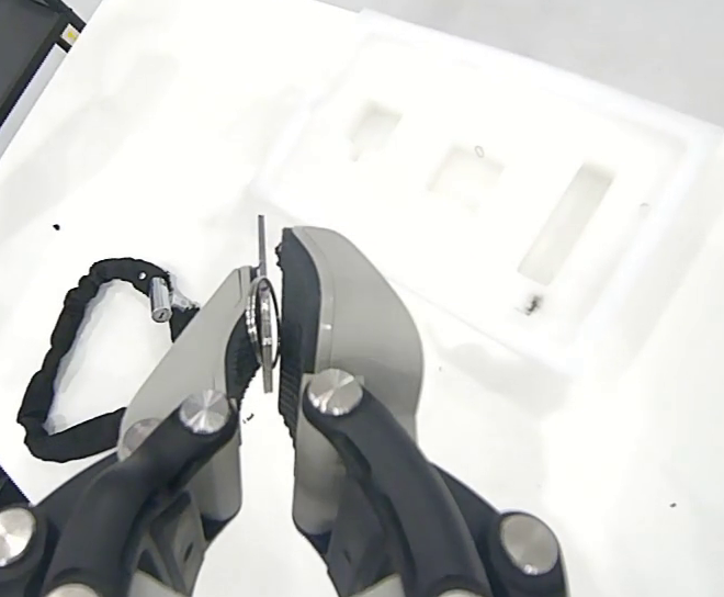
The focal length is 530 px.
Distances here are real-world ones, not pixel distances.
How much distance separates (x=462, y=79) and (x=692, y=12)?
929mm

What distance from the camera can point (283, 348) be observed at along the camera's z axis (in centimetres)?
11.4

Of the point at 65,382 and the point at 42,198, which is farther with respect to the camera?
the point at 42,198

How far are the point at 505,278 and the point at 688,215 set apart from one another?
0.143 m

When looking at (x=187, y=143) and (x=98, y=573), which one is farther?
(x=187, y=143)

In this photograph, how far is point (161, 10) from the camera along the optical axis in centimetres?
58.5

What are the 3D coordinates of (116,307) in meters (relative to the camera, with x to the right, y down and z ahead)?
(-0.255, 0.012, 0.518)

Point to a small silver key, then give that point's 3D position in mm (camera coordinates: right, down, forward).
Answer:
(260, 307), at (-23, 2, 115)

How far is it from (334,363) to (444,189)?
0.357 metres

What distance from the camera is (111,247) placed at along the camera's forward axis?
0.535 m

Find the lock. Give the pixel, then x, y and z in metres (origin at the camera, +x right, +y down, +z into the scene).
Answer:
(56, 352), at (-0.315, 0.058, 0.505)

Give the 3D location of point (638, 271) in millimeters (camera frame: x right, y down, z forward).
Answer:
(191, -19, 386)

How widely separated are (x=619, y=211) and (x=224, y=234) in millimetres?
340

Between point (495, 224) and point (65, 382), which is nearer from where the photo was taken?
point (495, 224)

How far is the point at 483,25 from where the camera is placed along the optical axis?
117.4cm

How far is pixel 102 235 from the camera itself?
1.775 feet

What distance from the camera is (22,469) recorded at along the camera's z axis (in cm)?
50.7

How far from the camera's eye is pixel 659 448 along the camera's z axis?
0.388 metres

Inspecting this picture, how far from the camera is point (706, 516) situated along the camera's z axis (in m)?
0.374
